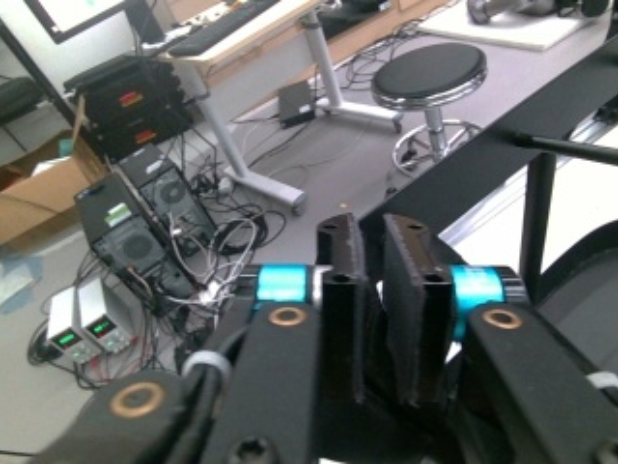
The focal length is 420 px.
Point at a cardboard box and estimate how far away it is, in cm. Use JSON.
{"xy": [22, 203], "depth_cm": 187.7}
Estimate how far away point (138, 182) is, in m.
1.39
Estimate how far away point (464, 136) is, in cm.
144.6
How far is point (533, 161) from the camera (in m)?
0.18
